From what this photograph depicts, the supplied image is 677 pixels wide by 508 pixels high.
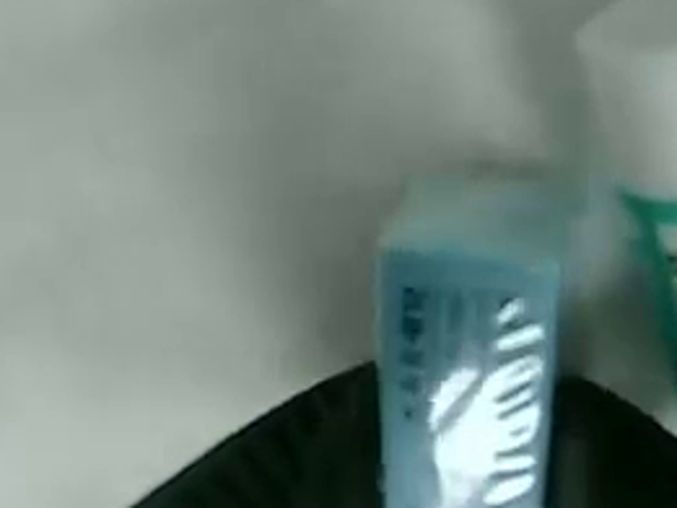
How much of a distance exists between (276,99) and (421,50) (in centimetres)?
1.8

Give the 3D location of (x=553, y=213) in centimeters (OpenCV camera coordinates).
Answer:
(2.4, -0.4, 12.7)

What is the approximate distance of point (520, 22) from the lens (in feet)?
0.418

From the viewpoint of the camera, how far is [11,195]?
0.494 feet

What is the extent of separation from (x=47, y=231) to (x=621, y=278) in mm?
72

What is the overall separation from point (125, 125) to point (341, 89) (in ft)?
0.088

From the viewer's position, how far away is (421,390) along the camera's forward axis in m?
0.120

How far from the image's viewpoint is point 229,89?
0.453 feet

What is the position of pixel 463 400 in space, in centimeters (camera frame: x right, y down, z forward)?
(1.3, 1.5, 11.9)

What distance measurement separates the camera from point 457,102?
0.437 feet

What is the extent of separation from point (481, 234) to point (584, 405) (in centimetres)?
2.3

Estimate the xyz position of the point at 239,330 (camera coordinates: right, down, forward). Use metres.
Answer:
(-0.013, 0.010, 0.154)

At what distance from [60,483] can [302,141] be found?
0.065 metres

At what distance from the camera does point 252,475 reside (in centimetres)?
11.5

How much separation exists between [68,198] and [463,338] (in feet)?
0.191

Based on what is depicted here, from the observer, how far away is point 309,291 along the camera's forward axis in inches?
5.86

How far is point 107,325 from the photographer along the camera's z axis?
0.157m

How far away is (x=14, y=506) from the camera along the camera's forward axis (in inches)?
6.88
